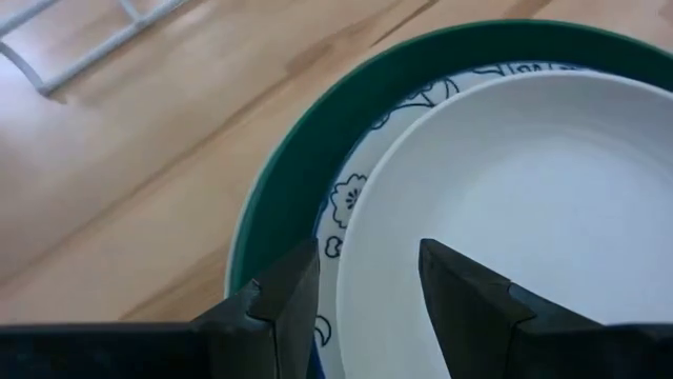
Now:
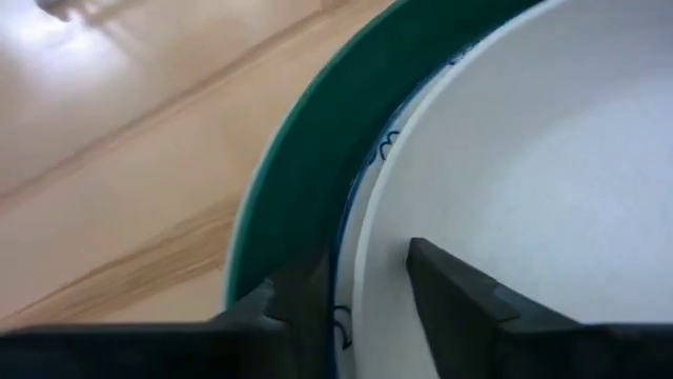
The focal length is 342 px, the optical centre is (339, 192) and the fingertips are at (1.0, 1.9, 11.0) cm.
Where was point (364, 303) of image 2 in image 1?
[345, 306]
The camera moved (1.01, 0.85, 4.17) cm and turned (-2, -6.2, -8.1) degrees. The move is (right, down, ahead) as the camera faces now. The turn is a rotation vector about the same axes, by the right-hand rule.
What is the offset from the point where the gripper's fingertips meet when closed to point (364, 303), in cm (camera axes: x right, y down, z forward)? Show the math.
In image 1: (345, 306)
Lens distortion: small
With the camera's turn undone = (345, 306) rotated by (2, 6.2, 8.1) degrees = (367, 296)
Disparity in y = 296 - 303 = -7 px, too small to triangulate
Depth ≈ 9.3 cm
Right of the camera = (x - centre x) × depth / focal length = (364 - 339) × 9.3 / 342 = 0.7 cm
Down from the camera = (y - centre y) × depth / focal length = (303 - 192) × 9.3 / 342 = 3.0 cm
Offset = (right, down, depth) - fingertips = (0.7, 3.0, 9.3) - (1.0, 1.9, 11.0) = (-0.3, 1.1, -1.7) cm
Is that point where the fingertips would close? yes
